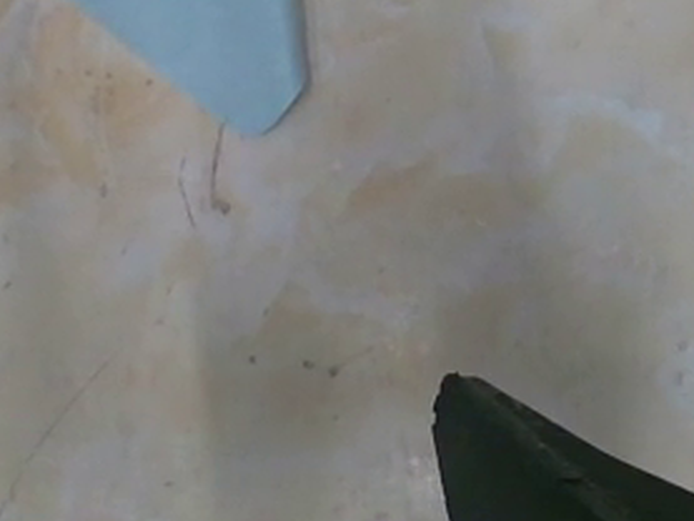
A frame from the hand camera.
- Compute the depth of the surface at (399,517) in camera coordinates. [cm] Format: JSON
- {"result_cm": 20.3}
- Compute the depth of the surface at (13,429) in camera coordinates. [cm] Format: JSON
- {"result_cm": 22.8}
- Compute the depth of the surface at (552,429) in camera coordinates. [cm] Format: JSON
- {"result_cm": 12.3}
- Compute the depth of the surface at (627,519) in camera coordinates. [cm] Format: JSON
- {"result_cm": 9.4}
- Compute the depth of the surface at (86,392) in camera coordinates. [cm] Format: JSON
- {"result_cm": 22.3}
